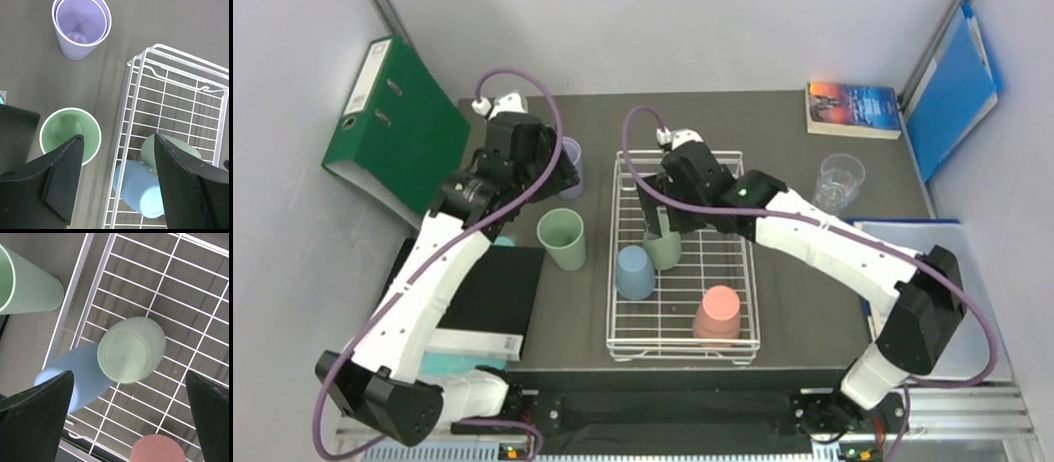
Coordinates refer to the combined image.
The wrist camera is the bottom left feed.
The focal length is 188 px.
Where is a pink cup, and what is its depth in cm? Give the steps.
Location: (157, 449)
Edges: (132, 447), (181, 447)
Size in pixels = 181 - 132 = 49 px
Actual size: about 7.2 cm
Distance = focal length * actual size / size in pixels = 188 * 7.2 / 49 = 27.6 cm
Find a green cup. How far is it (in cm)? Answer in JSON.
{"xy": [132, 348], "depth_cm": 16.9}
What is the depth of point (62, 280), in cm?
33.0
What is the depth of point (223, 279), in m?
0.28
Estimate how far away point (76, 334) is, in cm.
28.1
